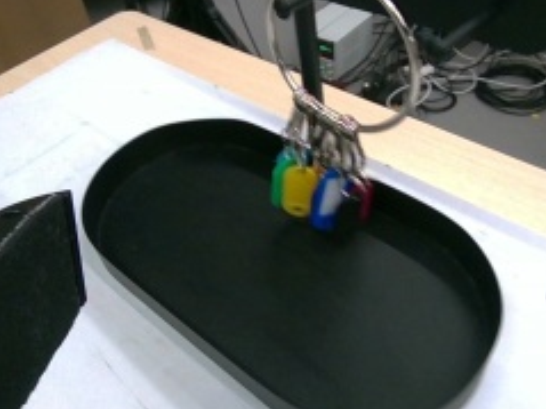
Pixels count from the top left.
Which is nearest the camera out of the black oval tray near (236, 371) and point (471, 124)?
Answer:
The black oval tray near (236, 371)
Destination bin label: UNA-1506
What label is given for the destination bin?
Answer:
The destination bin label is UNA-1506.
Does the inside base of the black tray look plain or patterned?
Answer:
The inside base of the black tray looks plain, with no pattern.
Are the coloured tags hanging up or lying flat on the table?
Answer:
The coloured tags are hanging from a metal ring.
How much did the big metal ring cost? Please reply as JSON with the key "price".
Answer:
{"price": "can't tell from the photo"}
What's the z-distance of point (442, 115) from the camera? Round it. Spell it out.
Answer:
One hundred forty-five centimetres
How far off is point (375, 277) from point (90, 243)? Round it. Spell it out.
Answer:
Nineteen centimetres
